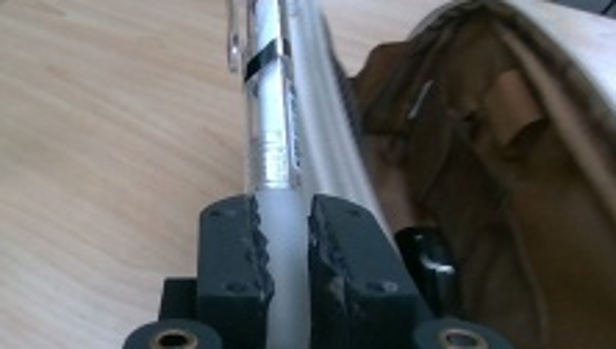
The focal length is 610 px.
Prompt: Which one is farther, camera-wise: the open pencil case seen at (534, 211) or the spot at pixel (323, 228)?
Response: the open pencil case seen at (534, 211)

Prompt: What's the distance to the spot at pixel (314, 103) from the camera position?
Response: ~7.3 inches

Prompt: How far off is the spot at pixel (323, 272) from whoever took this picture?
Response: ~3.4 inches

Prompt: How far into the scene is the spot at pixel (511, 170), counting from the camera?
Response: ~9.1 inches

